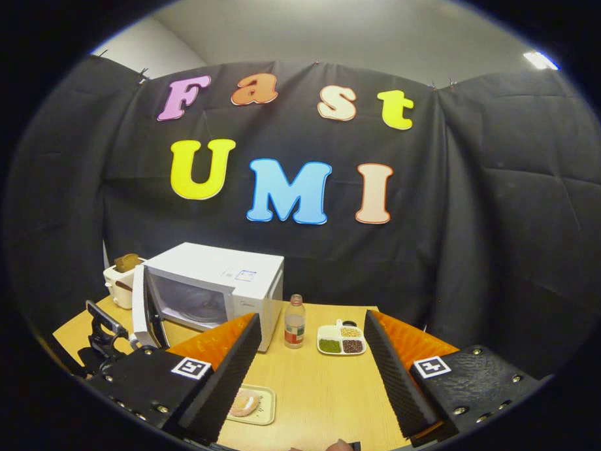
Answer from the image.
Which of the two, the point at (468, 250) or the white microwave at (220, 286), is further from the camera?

The point at (468, 250) is deeper.

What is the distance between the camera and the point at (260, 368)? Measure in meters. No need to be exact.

Looks like 0.43 meters.

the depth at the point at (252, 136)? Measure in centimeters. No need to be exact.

Roughly 81 centimeters from the viewpoint.

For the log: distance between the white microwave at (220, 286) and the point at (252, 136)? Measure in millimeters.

I get 695 millimeters.

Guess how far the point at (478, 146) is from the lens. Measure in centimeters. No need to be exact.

It's roughly 56 centimeters from the lens.

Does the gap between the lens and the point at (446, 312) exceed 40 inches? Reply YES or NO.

NO.

